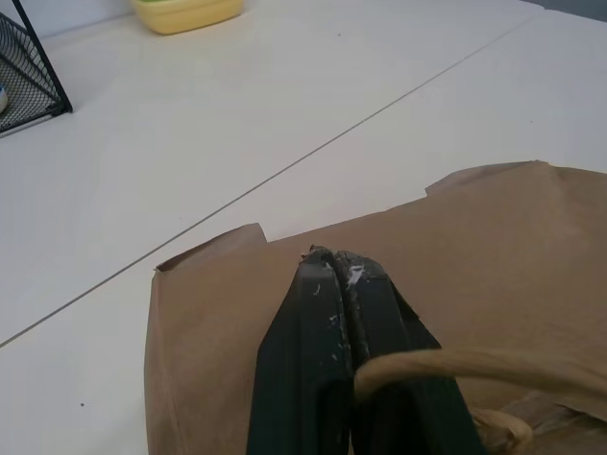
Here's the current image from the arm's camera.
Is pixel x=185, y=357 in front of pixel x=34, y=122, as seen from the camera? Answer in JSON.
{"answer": true}
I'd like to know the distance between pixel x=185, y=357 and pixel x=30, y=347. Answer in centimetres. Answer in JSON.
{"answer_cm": 16.3}
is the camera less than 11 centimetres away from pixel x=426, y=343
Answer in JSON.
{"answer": true}
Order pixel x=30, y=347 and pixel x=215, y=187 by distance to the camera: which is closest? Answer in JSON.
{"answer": "pixel x=30, y=347"}
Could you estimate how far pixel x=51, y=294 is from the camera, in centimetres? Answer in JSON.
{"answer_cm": 23.7}
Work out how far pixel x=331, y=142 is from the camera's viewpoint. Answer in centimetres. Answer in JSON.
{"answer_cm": 33.9}
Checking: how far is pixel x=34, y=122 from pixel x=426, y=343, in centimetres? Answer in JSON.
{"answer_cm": 43.5}
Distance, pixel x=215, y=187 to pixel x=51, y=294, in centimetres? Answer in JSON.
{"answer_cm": 13.3}
